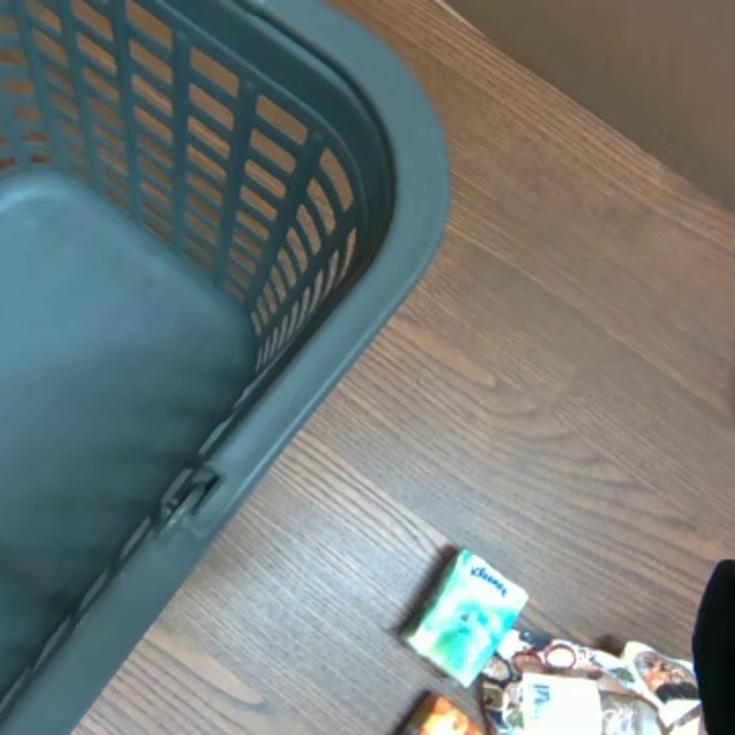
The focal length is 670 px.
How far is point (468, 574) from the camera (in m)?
0.452
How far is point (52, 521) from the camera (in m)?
0.427
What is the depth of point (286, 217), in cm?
32.2
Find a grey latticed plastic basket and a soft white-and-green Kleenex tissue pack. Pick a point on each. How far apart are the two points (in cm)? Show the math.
Grey latticed plastic basket: pixel (37, 227), depth ≈ 46.6 cm
Soft white-and-green Kleenex tissue pack: pixel (476, 601), depth ≈ 44.8 cm
Difference in the image plane ≈ 39.8 cm
Depth difference = 46.6 − 44.8 = 1.8 cm
Straight-line distance = √(difference in the image plane² + depth difference²) = √(39.8² + 1.8²) = 39.8 cm
